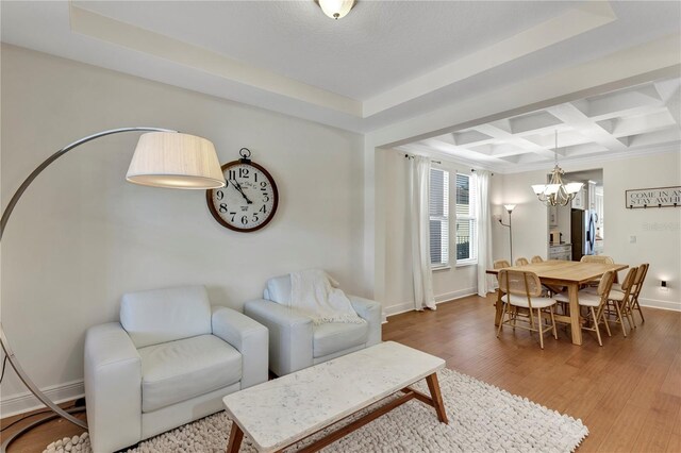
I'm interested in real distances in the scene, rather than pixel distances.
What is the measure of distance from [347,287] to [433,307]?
1.68 metres

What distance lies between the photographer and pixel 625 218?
210 inches

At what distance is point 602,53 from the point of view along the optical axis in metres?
2.25

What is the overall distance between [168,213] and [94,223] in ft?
1.70

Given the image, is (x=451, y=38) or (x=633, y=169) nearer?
(x=451, y=38)

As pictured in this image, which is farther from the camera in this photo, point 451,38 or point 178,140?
point 451,38

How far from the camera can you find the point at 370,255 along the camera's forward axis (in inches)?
164

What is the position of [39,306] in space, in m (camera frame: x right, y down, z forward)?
(-2.12, 0.57, 2.28)

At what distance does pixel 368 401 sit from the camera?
168 cm

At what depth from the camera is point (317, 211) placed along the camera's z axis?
380 cm

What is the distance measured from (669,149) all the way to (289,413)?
6625 millimetres

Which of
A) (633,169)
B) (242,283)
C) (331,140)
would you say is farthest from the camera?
(633,169)

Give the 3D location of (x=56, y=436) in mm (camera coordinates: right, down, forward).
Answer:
(-1755, 1301, 2002)

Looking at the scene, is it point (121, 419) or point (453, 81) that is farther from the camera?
point (453, 81)

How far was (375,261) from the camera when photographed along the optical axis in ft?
13.6

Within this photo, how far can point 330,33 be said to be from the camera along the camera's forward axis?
7.59 ft

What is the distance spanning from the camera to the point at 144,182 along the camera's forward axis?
2008 mm

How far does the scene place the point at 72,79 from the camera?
2395mm

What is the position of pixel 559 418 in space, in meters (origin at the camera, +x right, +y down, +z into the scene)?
(1.46, 1.28, 2.15)

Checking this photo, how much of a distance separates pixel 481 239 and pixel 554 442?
4465 mm

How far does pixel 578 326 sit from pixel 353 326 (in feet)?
8.41

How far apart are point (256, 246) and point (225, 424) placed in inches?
63.8

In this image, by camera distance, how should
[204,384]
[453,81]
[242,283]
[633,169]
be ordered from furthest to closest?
[633,169] > [242,283] > [453,81] > [204,384]
